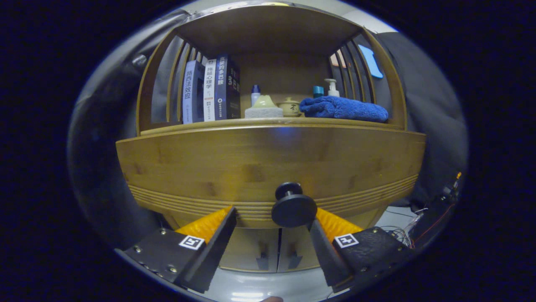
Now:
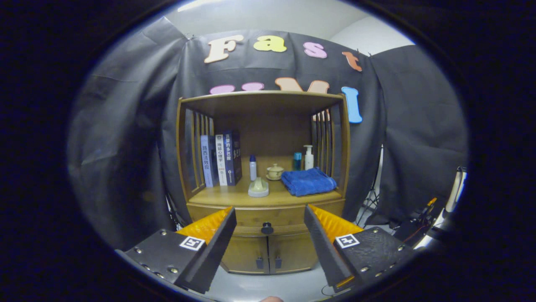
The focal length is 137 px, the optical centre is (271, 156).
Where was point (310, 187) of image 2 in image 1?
[355, 107]
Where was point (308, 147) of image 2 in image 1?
[331, 81]
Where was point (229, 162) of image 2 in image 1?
[221, 88]
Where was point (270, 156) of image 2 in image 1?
[279, 93]
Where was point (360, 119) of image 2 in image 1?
[381, 75]
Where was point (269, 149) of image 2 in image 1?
[278, 87]
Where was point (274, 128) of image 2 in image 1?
[284, 65]
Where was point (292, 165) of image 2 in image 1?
hidden
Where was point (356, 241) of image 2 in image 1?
on the gripper
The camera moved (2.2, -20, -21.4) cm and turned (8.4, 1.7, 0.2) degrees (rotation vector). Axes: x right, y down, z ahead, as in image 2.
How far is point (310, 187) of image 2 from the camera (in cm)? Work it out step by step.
In image 1: (355, 107)
Lens distortion: too large to triangulate
Estimated depth ≈ 44.2 cm
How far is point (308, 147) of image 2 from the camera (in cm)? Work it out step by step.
In image 1: (331, 81)
Lens distortion: too large to triangulate
Estimated depth ≈ 66.2 cm
